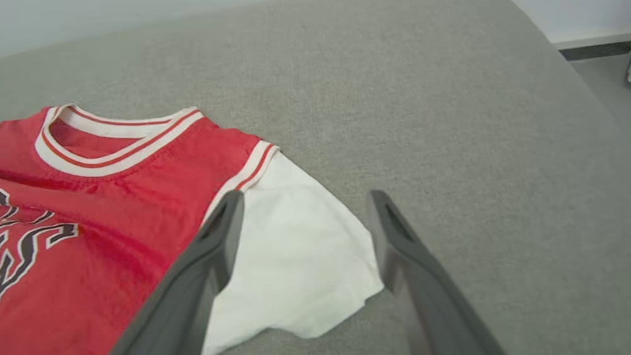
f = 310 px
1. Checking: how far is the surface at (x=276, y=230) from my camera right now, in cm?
The range from the camera to the surface at (x=276, y=230) is 21.3 cm.
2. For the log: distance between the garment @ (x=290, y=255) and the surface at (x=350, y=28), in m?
Going straight from the garment @ (x=290, y=255) to the surface at (x=350, y=28) covers 0.260 m.
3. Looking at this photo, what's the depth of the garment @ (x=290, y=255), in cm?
From the viewpoint of this photo, the garment @ (x=290, y=255) is 20.6 cm away.
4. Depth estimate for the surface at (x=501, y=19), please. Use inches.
The distance between the lens and the surface at (x=501, y=19) is 13.4 in.
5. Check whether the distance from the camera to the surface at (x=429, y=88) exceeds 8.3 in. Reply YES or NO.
YES
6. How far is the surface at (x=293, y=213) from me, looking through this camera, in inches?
In camera coordinates, the surface at (x=293, y=213) has a depth of 8.6 in.
